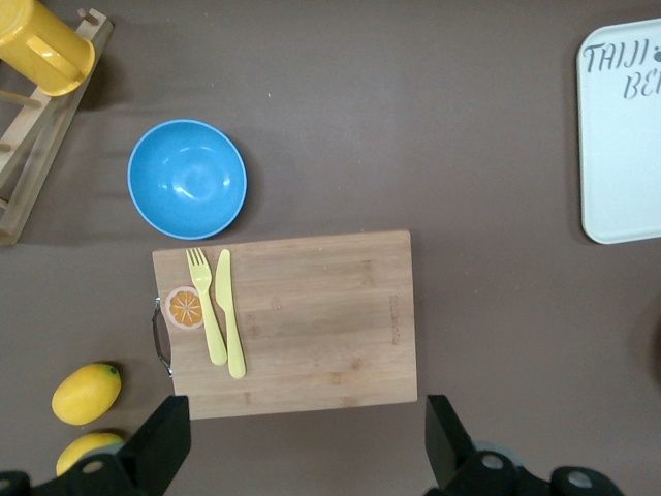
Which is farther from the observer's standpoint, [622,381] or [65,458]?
[622,381]

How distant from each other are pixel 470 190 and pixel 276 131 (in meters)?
0.258

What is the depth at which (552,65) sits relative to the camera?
49.1 centimetres

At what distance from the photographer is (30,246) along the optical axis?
515 millimetres

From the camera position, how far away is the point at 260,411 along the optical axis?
0.545 m

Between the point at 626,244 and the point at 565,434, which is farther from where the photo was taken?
the point at 565,434

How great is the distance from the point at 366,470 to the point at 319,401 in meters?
0.137

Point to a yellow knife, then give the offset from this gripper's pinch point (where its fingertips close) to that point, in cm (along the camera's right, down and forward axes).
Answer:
(229, 326), offset (-12.5, 3.4, 35.7)

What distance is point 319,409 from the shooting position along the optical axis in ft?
1.838

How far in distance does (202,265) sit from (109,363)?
199 millimetres

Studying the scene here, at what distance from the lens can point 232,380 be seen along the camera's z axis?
537 mm

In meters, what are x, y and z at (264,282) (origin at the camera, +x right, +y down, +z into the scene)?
(-0.089, 0.039, 0.516)

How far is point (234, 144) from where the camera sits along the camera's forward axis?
499 millimetres

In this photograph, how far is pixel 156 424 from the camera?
127 mm

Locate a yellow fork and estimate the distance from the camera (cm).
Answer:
(205, 306), 51.4 cm

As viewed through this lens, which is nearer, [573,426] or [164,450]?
[164,450]

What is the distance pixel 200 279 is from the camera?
508mm

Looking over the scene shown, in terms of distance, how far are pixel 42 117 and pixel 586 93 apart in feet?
2.115

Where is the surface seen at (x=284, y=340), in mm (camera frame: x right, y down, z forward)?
(-65, 116, 529)
